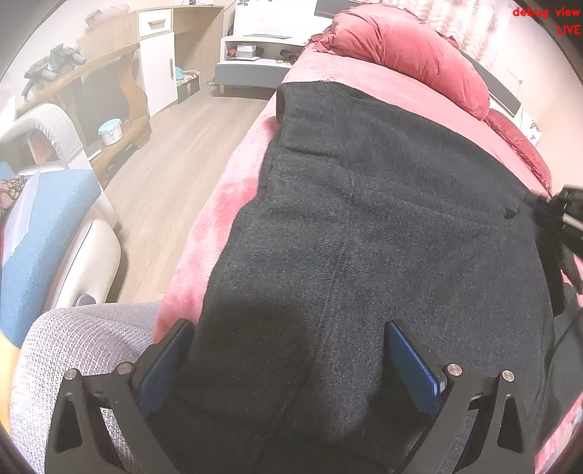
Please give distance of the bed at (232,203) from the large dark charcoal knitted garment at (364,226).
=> Around 8 cm
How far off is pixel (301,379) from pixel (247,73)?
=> Around 156 cm
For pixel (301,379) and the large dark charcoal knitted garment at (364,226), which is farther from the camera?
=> The large dark charcoal knitted garment at (364,226)
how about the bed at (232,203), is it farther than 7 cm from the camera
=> Yes
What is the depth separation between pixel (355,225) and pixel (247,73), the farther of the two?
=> Around 95 cm
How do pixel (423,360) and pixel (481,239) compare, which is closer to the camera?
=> Pixel (423,360)
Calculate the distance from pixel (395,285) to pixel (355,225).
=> Around 4 cm
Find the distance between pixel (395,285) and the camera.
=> Around 11 cm
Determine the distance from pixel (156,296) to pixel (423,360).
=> Around 64 cm
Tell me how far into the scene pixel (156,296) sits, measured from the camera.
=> Around 54 cm
